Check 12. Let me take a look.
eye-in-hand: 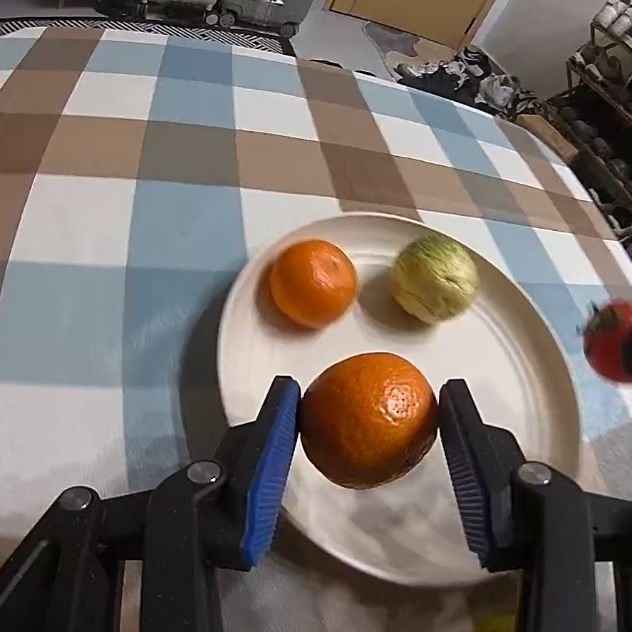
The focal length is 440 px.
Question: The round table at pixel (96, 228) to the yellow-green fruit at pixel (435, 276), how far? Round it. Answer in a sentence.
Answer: Going straight from the round table at pixel (96, 228) to the yellow-green fruit at pixel (435, 276) covers 0.18 m.

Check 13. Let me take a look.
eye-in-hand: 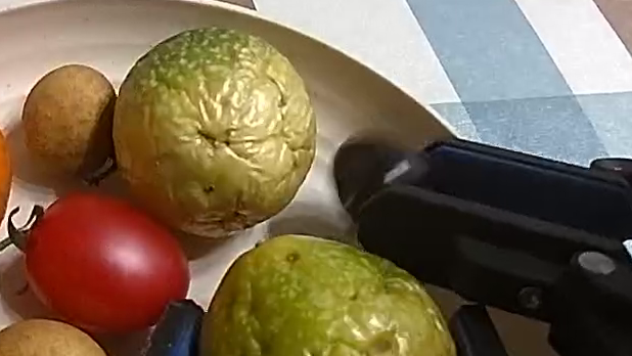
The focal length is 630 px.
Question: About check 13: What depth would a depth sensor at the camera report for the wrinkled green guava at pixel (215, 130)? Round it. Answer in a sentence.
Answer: The z-distance from the camera to the wrinkled green guava at pixel (215, 130) is 0.12 m.

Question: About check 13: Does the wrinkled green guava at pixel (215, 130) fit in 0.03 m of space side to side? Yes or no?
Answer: no

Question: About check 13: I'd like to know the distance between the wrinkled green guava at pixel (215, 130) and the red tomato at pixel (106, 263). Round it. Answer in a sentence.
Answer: The actual distance between the wrinkled green guava at pixel (215, 130) and the red tomato at pixel (106, 263) is close to 0.03 m.

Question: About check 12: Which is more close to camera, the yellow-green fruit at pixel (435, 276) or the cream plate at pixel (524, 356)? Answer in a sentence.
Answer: Between the cream plate at pixel (524, 356) and the yellow-green fruit at pixel (435, 276), the nearer to the camera turns out to be the yellow-green fruit.

